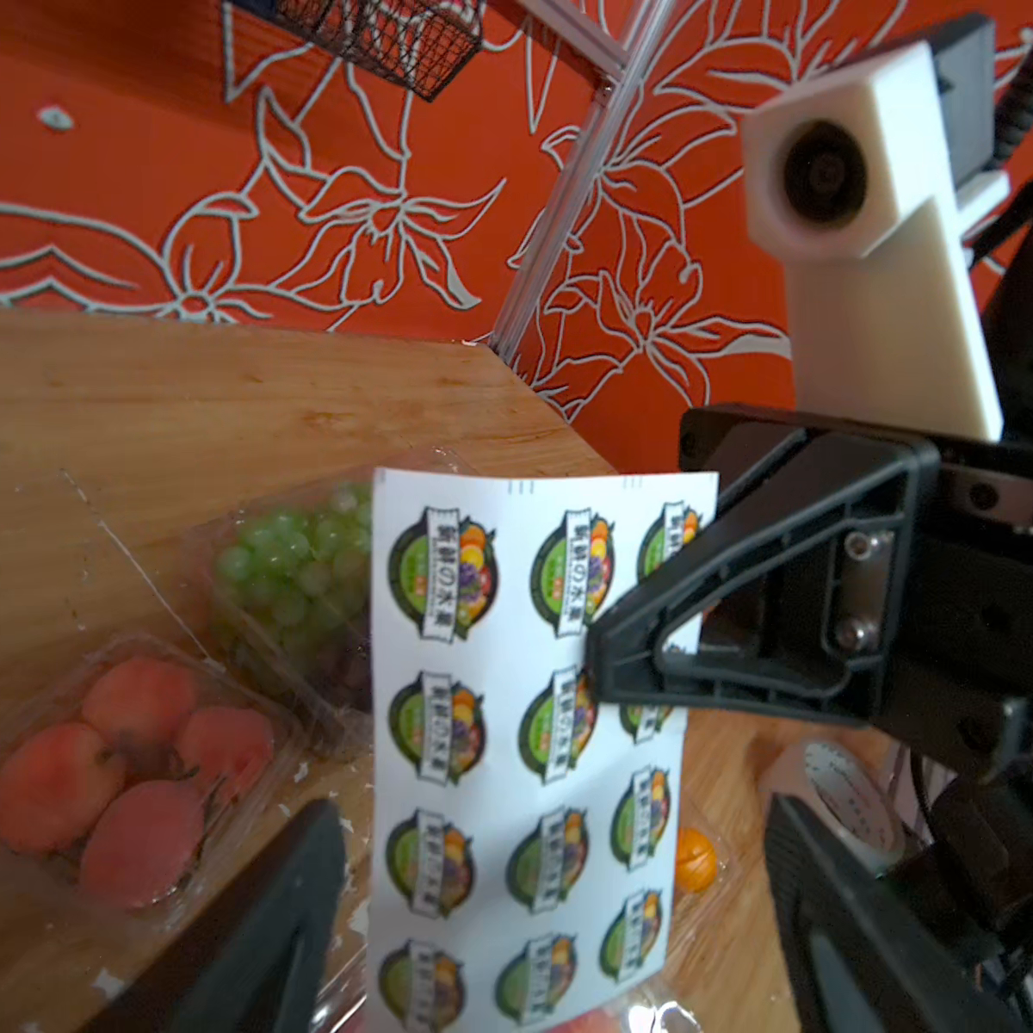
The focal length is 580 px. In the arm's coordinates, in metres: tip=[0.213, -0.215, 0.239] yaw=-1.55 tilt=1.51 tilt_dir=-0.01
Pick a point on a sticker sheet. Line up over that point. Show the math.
Sticker sheet: at (480, 716)
Going straight down, the gripper lands at: (448, 954)
Error right in the image ≈ -0.012 m (measured in the arm's xy plane; from this camera angle, the point appears right of the landing spot)
Error up in the image ≈ 0.021 m
Image right, in the arm's axes = (cos(yaw), sin(yaw)) = (cos(-1.55), sin(-1.55)) = (0.021, -1.000)
Image up, in the arm's axes = (-sin(yaw), cos(yaw)) = (1.000, 0.021)
Move = error right × image right + error up × image up = -0.012 × (0.021, -1.000) + 0.021 × (1.000, 0.021) = (0.021, 0.012) m
Goal = tip + move = (0.213, -0.215) + (0.021, 0.012) = (0.234, -0.203) m
Distance to move = √(0.021² + 0.012²) = 0.024 m
Lined up before moving (within 0.02 m)? 0.024 ≥ 0.02, so no
